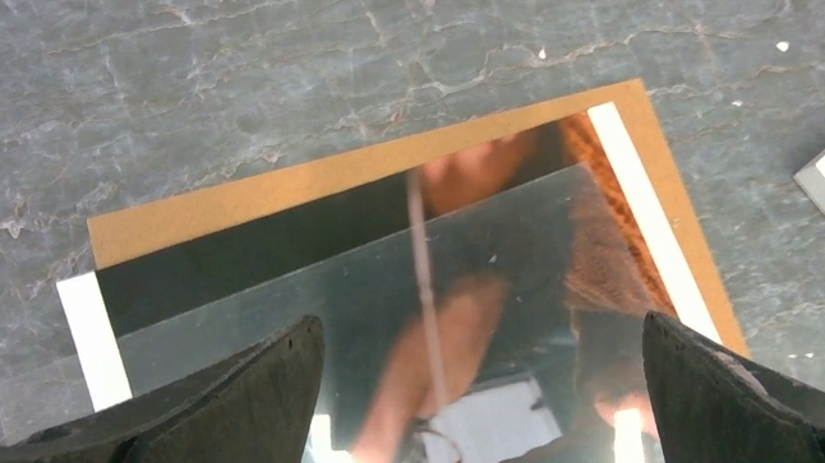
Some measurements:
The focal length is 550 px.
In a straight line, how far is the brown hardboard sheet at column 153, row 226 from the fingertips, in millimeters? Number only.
206
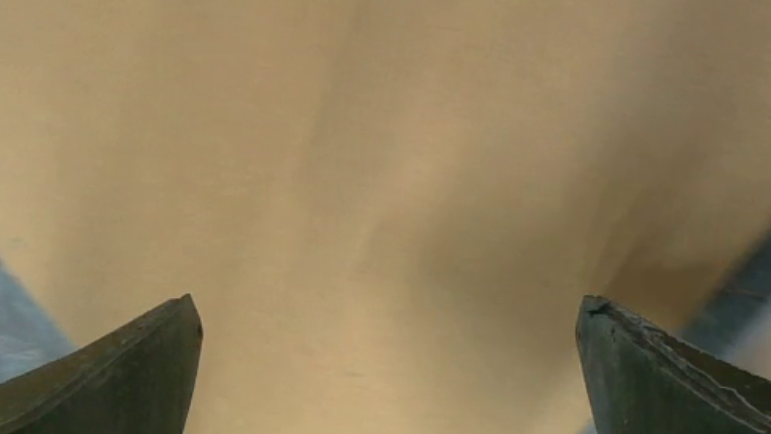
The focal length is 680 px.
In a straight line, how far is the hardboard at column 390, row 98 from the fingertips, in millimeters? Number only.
62
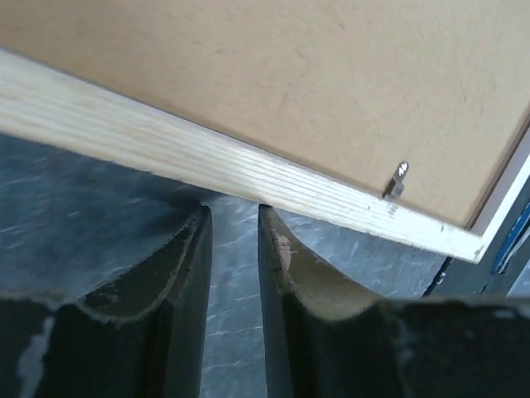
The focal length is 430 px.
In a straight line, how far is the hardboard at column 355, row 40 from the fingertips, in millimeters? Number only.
75
